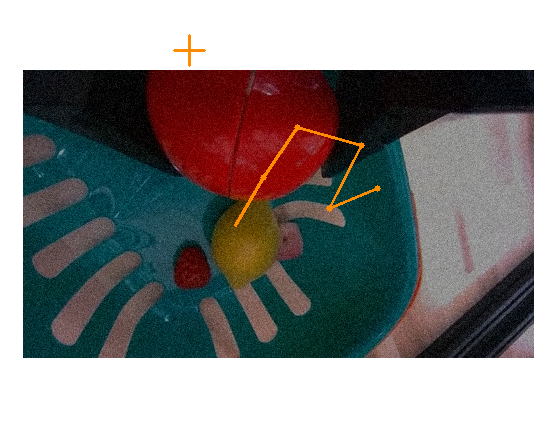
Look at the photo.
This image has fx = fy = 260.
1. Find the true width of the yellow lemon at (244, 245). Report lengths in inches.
Side to side, the width of the yellow lemon at (244, 245) is about 1.7 in.
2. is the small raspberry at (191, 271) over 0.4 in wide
yes
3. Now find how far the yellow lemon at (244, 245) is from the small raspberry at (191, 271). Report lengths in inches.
The estimated distance from the yellow lemon at (244, 245) to the small raspberry at (191, 271) is 1.6 in.
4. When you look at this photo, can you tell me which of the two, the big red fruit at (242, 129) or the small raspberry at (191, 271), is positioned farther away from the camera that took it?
As for the big red fruit at (242, 129) and the small raspberry at (191, 271), the farther away is the small raspberry.
